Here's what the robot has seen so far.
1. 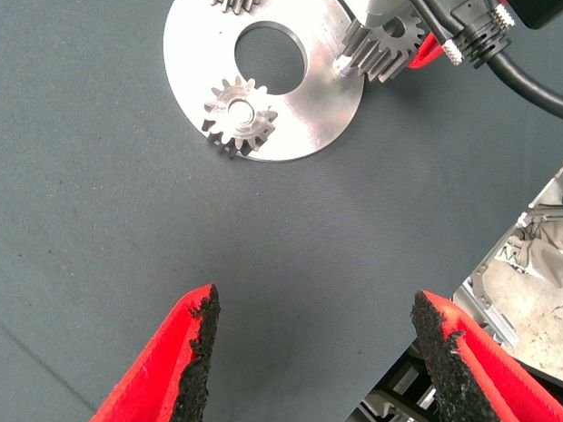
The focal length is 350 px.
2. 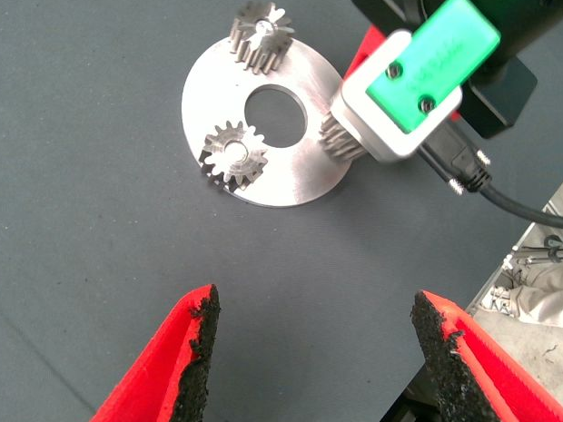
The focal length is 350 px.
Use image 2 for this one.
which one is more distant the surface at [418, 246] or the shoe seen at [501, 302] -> The shoe seen at [501, 302]
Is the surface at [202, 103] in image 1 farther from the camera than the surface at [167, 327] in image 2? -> Yes
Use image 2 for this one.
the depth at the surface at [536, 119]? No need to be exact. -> Approximately 367 millimetres
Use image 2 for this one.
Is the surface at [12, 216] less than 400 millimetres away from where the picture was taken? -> Yes
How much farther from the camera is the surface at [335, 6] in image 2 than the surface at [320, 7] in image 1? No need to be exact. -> 62 millimetres
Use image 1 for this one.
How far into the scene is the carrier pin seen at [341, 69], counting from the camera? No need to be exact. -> Approximately 248 millimetres
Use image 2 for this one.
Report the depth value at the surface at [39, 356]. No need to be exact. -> Approximately 201 millimetres
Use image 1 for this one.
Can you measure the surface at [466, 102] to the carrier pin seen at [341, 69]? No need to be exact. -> Approximately 117 millimetres
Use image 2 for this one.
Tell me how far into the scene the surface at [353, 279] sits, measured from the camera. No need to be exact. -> Approximately 271 millimetres
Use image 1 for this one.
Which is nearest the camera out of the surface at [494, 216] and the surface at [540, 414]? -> The surface at [540, 414]
